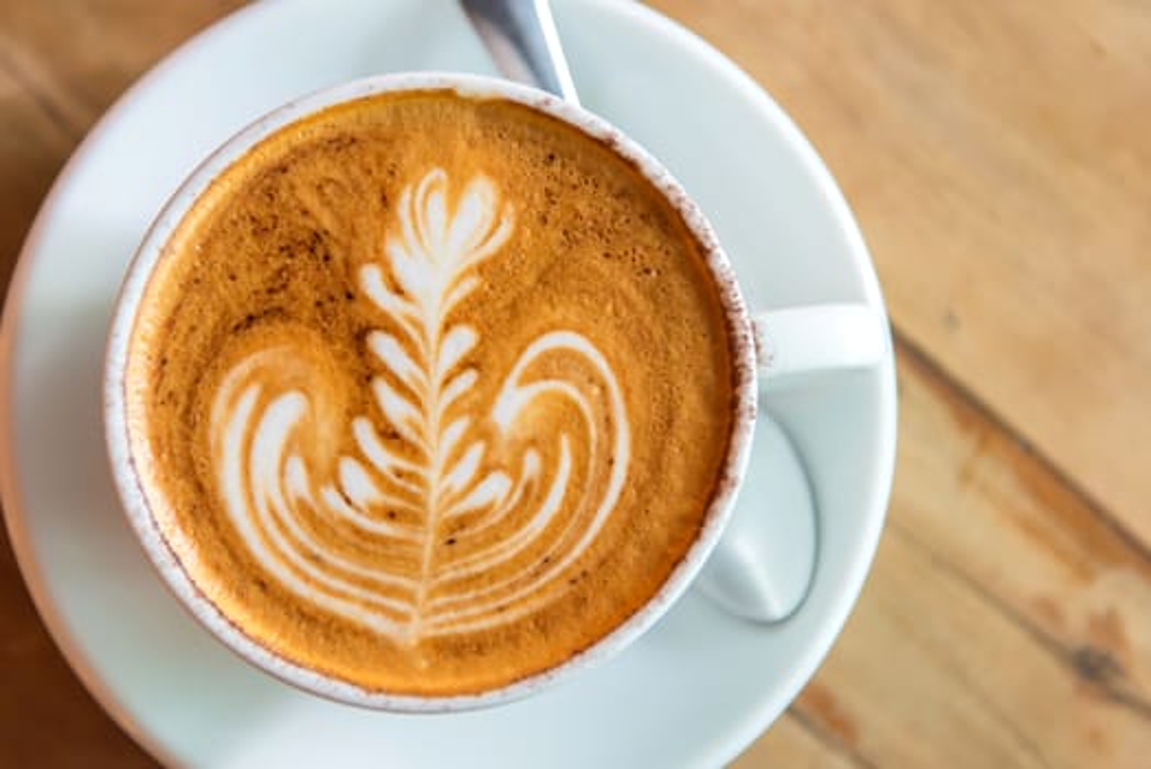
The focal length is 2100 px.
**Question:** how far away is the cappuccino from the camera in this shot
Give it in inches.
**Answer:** Around 12.0 in.

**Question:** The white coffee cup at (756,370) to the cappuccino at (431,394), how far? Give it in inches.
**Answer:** Around 1.9 in.

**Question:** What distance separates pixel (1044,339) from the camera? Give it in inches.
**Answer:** Around 14.6 in.

